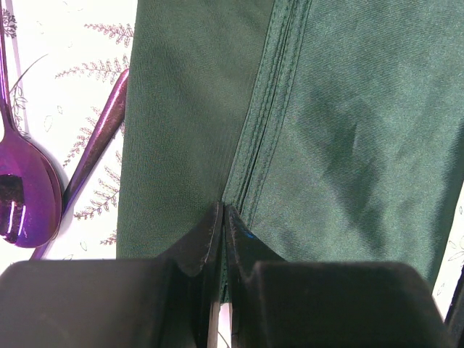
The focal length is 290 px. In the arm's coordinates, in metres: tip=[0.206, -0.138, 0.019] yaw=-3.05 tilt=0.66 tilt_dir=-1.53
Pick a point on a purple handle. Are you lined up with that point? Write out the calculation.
Purple handle: at (98, 144)
Spot straight below the gripper: (223, 210)
Gap right in the image ≈ -0.063 m
Gap up in the image ≈ 0.035 m
Image right, in the arm's axes = (cos(yaw), sin(yaw)) = (cos(-3.05), sin(-3.05)) = (-0.996, -0.091)
Image up, in the arm's axes = (-sin(yaw), cos(yaw)) = (0.091, -0.996)
Move = gap right × image right + gap up × image up = -0.063 × (-0.996, -0.091) + 0.035 × (0.091, -0.996) = (0.066, -0.029) m
Goal = tip + move = (0.206, -0.138) + (0.066, -0.029) = (0.272, -0.167) m
Distance to move = √(0.066² + (-0.029)²) = 0.072 m
Lined up (within 0.02 m)? 0.072 ≥ 0.02, so no
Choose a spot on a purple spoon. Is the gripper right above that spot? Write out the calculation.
Purple spoon: at (25, 192)
Spot straight below the gripper: (223, 210)
Gap right in the image ≈ -0.093 m
Gap up in the image ≈ 0.015 m
Image right, in the arm's axes = (cos(yaw), sin(yaw)) = (cos(-3.05), sin(-3.05)) = (-0.996, -0.091)
Image up, in the arm's axes = (-sin(yaw), cos(yaw)) = (0.091, -0.996)
Move = gap right × image right + gap up × image up = -0.093 × (-0.996, -0.091) + 0.015 × (0.091, -0.996) = (0.094, -0.006) m
Goal = tip + move = (0.206, -0.138) + (0.094, -0.006) = (0.300, -0.144) m
Distance to move = √(0.094² + (-0.006)²) = 0.094 m
Lined up (within 0.02 m)? 0.094 ≥ 0.02, so no
